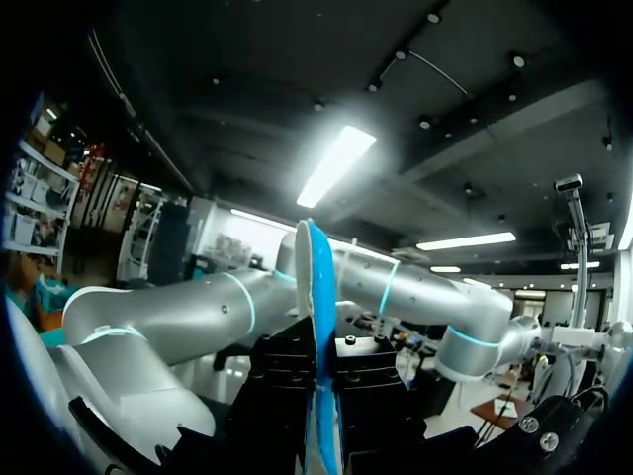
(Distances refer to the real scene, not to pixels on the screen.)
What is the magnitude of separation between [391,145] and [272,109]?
59.20 inches

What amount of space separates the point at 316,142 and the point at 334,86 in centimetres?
94.3

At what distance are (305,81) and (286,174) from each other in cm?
195.4

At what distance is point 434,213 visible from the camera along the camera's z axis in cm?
322.2

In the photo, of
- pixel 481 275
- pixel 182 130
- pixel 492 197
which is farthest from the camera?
pixel 481 275

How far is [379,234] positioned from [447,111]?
138.90 inches

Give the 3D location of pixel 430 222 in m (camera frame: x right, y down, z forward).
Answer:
(2.033, -0.399, 3.556)

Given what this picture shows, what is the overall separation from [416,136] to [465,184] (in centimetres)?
109.5

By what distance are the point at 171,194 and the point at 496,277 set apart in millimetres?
8913

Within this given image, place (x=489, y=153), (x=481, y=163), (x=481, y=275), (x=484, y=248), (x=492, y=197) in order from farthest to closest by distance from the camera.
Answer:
1. (x=481, y=275)
2. (x=484, y=248)
3. (x=492, y=197)
4. (x=481, y=163)
5. (x=489, y=153)

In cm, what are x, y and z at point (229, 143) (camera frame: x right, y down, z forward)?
(-151.5, -162.8, 291.4)

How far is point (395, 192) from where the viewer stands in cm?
308.8

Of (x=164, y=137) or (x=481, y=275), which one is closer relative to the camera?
(x=164, y=137)

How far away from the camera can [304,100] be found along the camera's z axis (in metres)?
1.898

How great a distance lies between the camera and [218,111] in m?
2.189

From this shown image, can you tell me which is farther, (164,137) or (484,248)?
(484,248)

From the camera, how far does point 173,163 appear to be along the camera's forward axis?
10.132 feet

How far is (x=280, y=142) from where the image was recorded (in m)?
2.694

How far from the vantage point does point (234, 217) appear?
15.207 feet

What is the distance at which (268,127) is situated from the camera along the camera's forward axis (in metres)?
2.424

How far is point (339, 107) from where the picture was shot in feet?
6.223

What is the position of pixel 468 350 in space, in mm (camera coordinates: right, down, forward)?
(268, 198, 278)
